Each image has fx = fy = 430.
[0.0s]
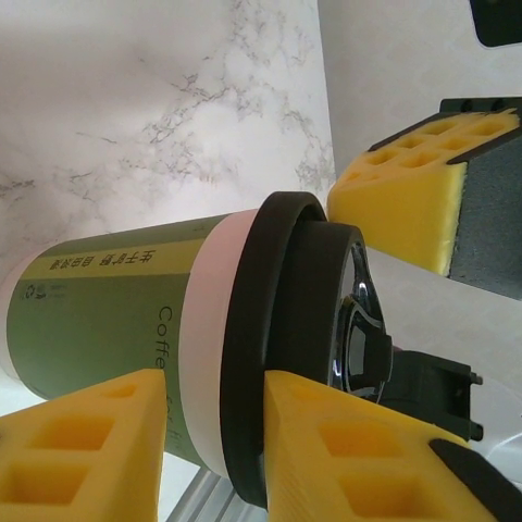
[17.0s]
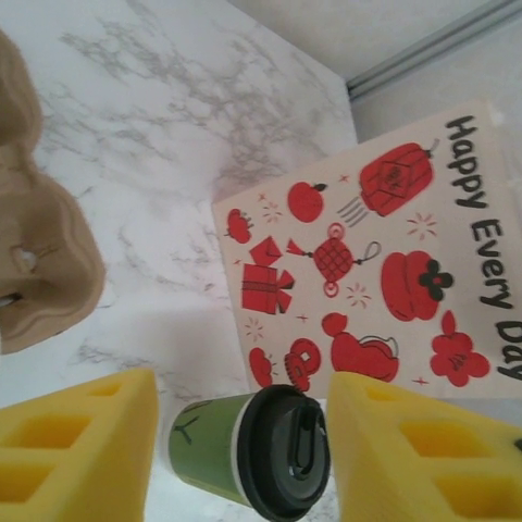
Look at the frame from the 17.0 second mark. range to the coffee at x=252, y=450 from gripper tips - 200 millimeters.
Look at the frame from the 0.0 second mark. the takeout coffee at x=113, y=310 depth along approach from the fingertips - 27 millimeters.
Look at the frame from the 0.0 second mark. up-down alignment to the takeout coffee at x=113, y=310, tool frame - Up by 2 millimeters.
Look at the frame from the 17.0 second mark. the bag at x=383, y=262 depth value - 344 millimeters.
